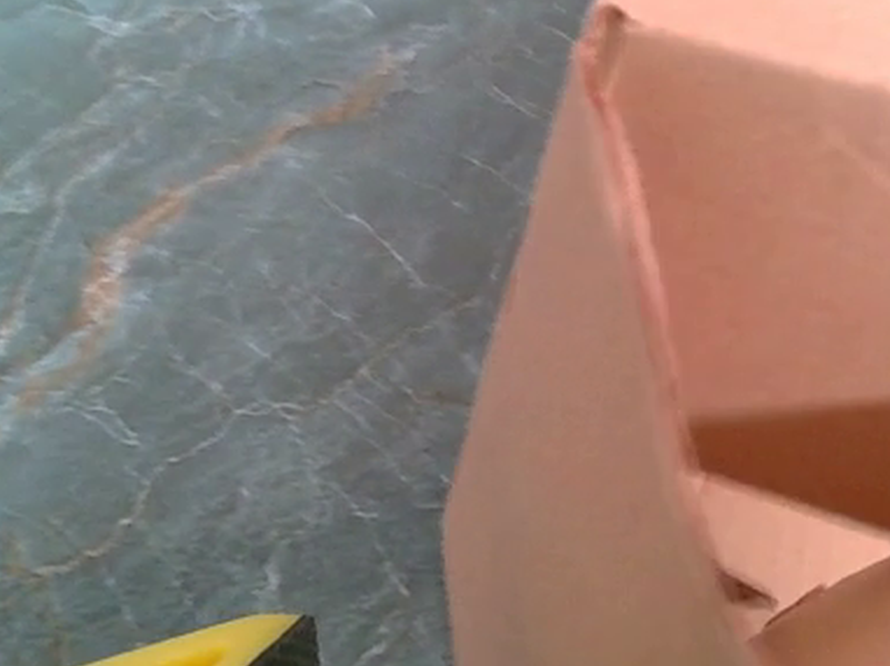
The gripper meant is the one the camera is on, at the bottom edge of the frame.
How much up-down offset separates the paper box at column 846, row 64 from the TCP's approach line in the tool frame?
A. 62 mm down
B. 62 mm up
B. 62 mm up
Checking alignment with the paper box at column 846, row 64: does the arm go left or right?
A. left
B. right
B. right
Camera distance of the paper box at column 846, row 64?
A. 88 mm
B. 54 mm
B. 54 mm
